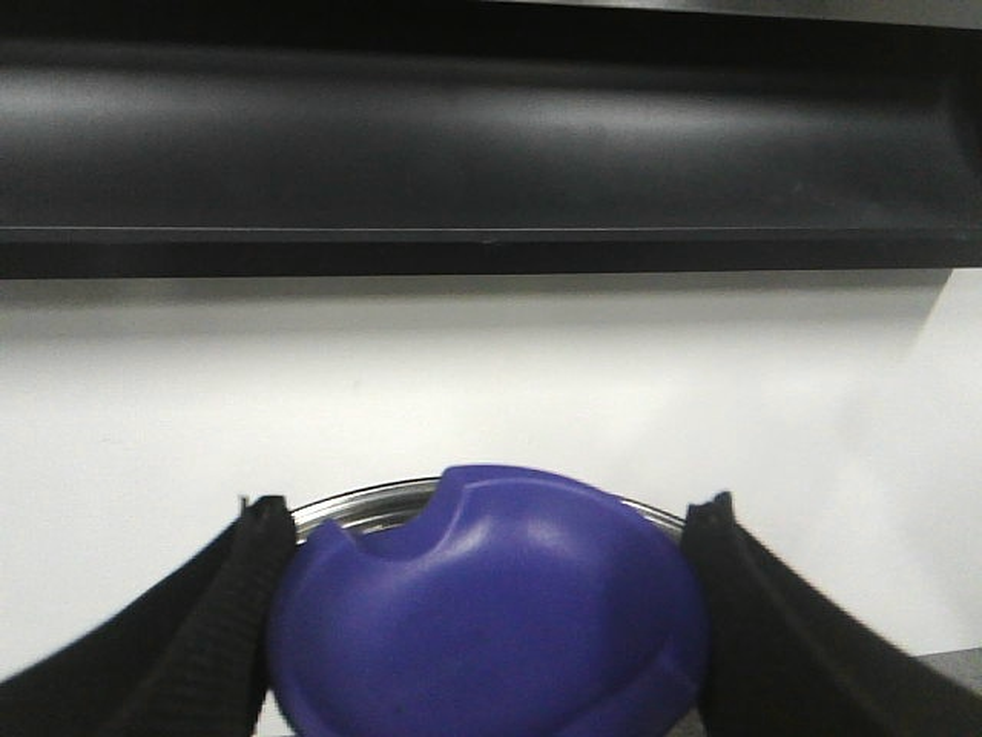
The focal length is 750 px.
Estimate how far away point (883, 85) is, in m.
0.414
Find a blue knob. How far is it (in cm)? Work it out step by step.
Pixel: (527, 610)
Edge pixels: (275, 601), (701, 601)
Size in pixels = 701 - 275 = 426 px
Real size ≈ 5.8 cm
Distance from the camera = focal length * real size / size in pixels = 750 * 5.8 / 426 = 10.2 cm
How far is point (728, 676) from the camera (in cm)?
9.5
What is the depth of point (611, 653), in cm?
10.8
